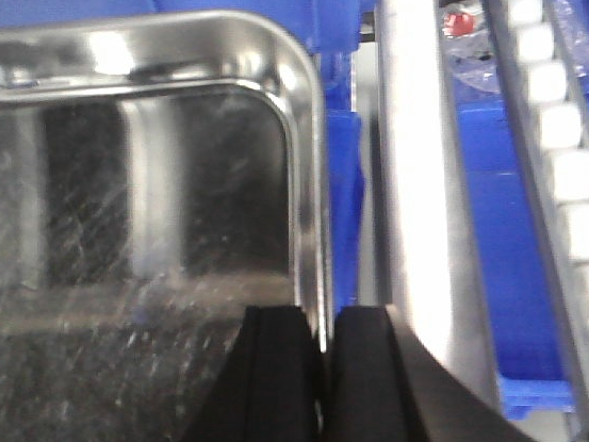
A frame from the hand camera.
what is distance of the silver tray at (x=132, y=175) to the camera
About 20.8 centimetres
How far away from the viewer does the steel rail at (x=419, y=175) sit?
About 26.1 centimetres
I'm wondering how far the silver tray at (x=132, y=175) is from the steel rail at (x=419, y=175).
About 13.4 centimetres
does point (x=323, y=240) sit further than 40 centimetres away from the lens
No
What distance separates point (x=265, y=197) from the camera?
About 18.5 centimetres
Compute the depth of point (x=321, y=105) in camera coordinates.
About 20.1 centimetres
